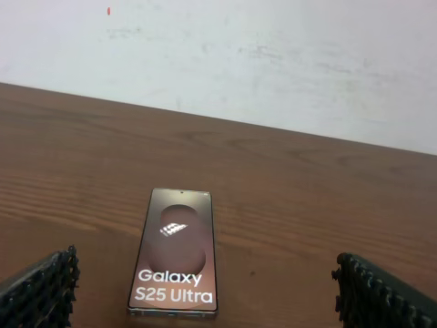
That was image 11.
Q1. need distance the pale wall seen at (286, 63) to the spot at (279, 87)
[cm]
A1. 4.8

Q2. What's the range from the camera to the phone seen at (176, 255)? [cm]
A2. 28.9

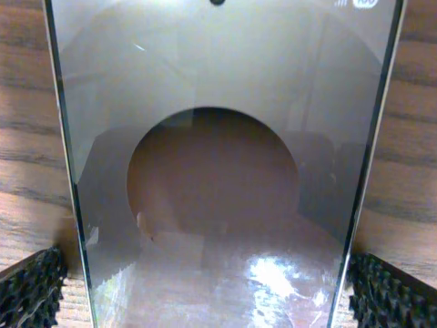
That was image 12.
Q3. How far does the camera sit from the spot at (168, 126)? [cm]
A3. 7.7

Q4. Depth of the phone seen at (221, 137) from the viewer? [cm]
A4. 7.7

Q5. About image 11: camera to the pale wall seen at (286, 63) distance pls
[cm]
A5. 56.1

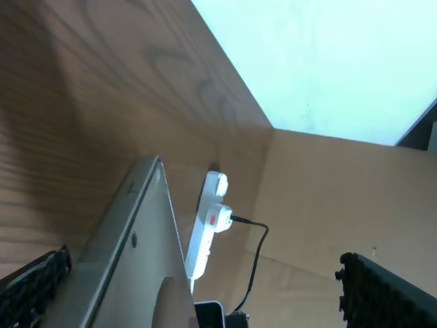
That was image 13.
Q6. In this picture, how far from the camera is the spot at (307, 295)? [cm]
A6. 85.4

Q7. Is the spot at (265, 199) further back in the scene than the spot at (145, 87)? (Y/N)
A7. Y.

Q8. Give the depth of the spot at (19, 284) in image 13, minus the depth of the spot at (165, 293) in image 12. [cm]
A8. -2.2

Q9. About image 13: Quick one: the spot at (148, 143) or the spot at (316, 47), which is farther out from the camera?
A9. spot at (316, 47)

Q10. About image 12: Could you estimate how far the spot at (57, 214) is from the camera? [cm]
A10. 9.1

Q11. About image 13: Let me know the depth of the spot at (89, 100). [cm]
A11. 28.0

